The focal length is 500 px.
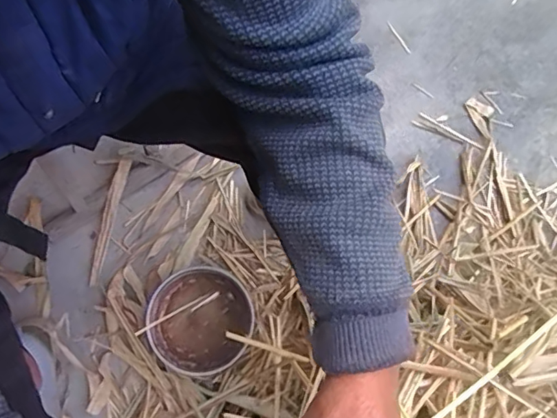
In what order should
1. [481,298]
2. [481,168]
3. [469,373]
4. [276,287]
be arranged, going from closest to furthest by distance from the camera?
[469,373] → [481,298] → [276,287] → [481,168]

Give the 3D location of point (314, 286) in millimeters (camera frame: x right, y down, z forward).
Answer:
(24, 52, 337)

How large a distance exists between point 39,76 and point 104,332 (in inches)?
24.02

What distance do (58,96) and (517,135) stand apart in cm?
90.3

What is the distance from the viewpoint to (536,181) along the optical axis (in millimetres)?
943

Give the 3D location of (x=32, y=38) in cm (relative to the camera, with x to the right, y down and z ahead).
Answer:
(-13.0, -9.0, 26.4)

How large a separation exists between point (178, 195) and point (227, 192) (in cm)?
8.9

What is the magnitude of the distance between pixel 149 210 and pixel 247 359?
31.6 cm

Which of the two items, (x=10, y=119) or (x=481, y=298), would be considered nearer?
(x=10, y=119)

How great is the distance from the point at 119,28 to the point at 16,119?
0.09 m

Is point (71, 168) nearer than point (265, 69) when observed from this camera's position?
No

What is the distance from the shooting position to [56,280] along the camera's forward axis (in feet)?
2.74

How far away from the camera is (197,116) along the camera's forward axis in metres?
0.48

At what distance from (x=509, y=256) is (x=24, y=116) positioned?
80.7 centimetres

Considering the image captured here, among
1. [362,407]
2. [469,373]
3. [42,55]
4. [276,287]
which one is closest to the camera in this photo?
[42,55]

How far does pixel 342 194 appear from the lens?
335 millimetres

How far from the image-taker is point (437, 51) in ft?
3.40

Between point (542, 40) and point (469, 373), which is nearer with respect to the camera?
point (469, 373)

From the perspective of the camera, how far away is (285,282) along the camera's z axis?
84.8 cm

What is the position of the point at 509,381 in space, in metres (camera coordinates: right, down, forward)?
(0.264, 0.197, 0.570)

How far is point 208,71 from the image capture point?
0.36 m

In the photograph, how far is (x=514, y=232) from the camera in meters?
0.90

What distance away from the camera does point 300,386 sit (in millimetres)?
769
